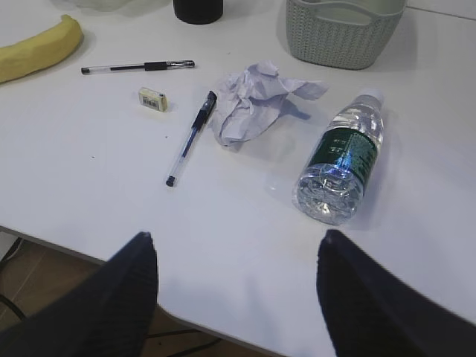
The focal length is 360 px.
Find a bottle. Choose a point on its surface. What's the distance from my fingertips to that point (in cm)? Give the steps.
Where the fingertips would meet: at (235, 240), depth ≈ 12.1 cm
Bottle: at (341, 158), depth ≈ 34.3 cm
Ahead = object depth - fingertip depth = 34.3 - 12.1 = 22.2 cm
Right of the fingertips ≈ 9.7 cm
Down from the fingertips ≈ -3.1 cm
Straight-line distance = √(ahead² + right² + down²) = √(22.2² + 9.7² + (-3.1)²) = 24.4 cm
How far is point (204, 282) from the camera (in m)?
0.328
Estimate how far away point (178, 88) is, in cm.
48.5
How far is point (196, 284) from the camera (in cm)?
32.6
